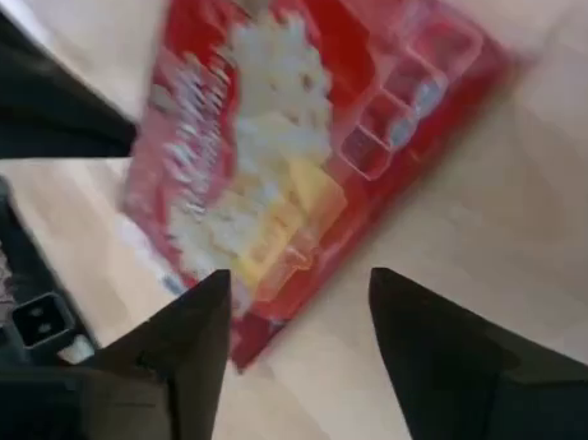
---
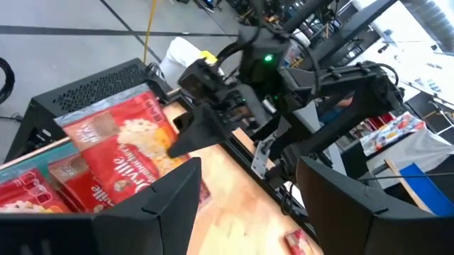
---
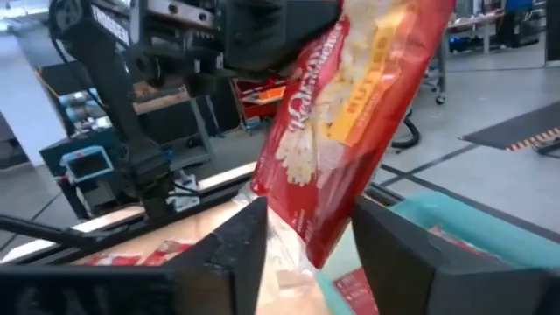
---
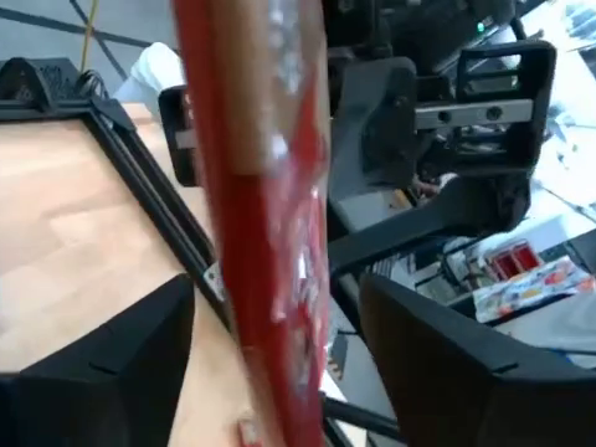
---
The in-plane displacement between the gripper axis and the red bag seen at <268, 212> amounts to 1 centimeter left and 3 centimeters up.
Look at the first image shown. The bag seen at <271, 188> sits 14 centimeters from the camera.
